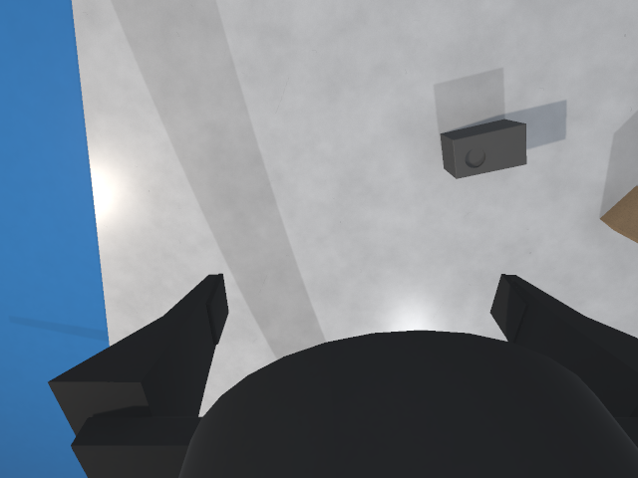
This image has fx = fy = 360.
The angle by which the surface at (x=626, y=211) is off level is 90°.
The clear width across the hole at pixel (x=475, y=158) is 2.0 cm.
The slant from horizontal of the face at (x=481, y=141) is 0°.
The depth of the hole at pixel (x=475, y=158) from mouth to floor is 0.4 cm.
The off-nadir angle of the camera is 24°.
